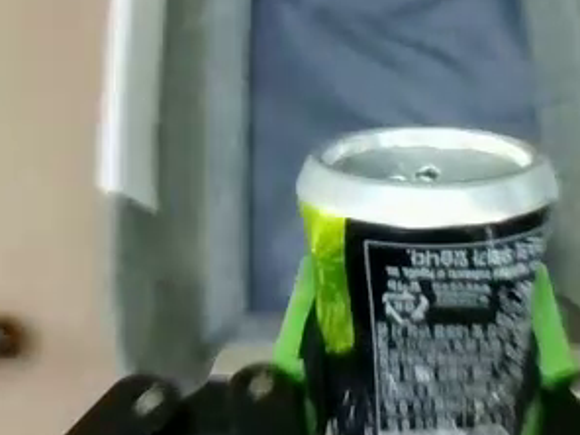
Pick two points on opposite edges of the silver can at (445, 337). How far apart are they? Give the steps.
Real size ~ 3.8 cm
Edge pixels: (320, 337), (531, 337)
Size in pixels = 531 - 320 = 211 px
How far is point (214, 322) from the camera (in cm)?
34.0
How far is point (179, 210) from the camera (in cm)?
34.8
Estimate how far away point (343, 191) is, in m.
0.120
